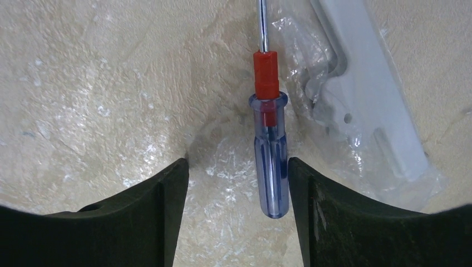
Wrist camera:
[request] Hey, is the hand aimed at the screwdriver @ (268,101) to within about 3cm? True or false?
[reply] false
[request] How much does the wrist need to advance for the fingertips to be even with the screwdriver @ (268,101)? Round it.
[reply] about 1cm
